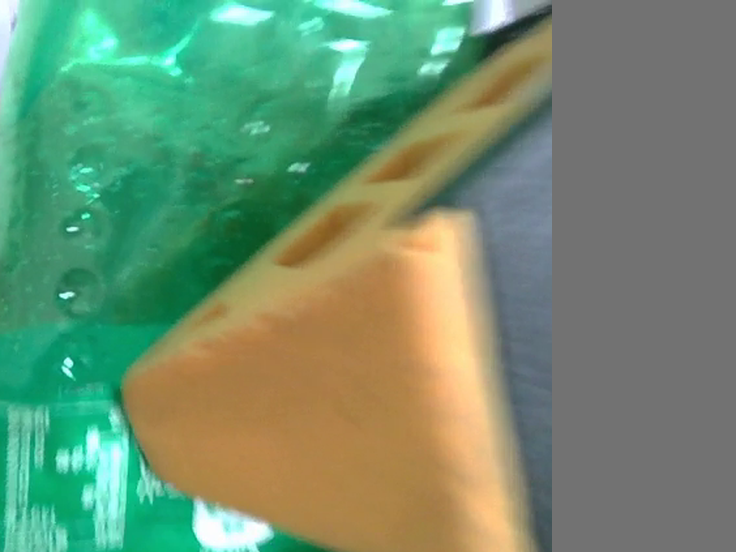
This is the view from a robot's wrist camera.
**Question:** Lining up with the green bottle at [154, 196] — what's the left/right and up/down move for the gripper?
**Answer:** Slide 9 millimetres left and 55 millimetres up.

